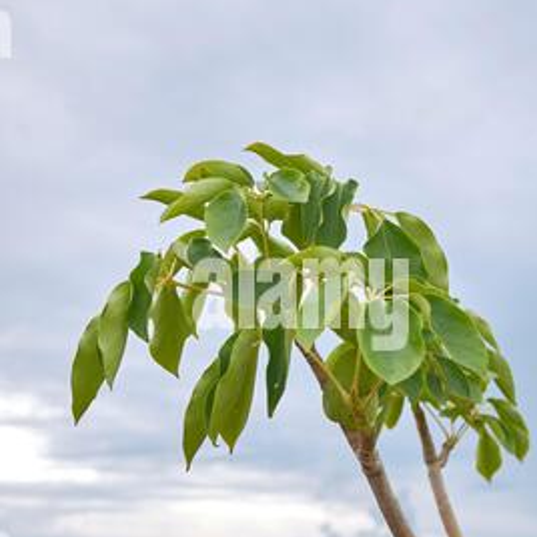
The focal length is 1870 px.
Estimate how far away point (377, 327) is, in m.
2.33
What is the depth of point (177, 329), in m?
2.59
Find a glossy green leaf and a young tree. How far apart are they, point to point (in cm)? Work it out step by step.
Glossy green leaf: pixel (237, 387), depth ≈ 247.0 cm
Young tree: pixel (319, 305), depth ≈ 229.2 cm
Gap in the image plane ≈ 15.1 cm
Depth gap = 247.0 - 229.2 = 17.8 cm
Total distance = √(gap in the image plane² + depth gap²) = √(15.1² + 17.8²) = 23.3 cm
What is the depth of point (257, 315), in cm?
244.3
